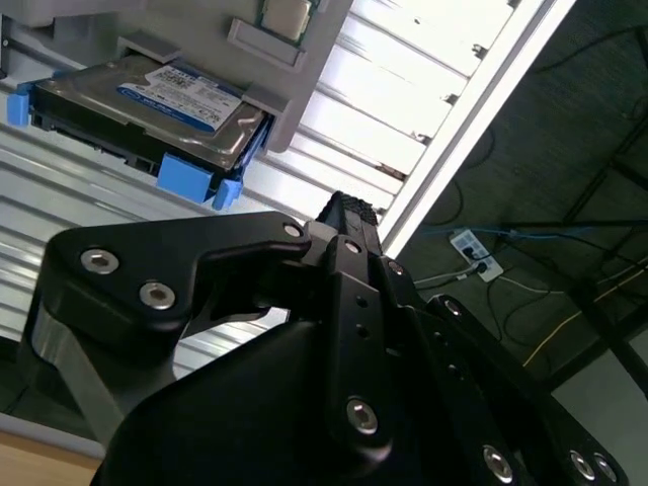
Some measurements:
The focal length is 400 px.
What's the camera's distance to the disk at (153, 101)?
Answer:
23.4 centimeters.
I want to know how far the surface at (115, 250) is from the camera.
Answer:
7.6 centimeters.
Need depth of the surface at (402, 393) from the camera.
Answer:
8.6 centimeters.
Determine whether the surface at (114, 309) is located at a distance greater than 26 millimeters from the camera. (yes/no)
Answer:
Yes.
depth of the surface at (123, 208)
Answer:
40.9 centimeters.
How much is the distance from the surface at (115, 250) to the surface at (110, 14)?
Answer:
31.8 centimeters.
